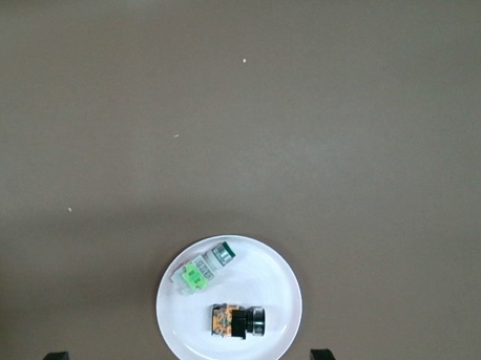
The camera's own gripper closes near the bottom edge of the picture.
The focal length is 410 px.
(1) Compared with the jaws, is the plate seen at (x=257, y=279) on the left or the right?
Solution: right
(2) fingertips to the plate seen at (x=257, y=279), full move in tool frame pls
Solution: right: 67 mm, down: 71 mm, forward: 354 mm
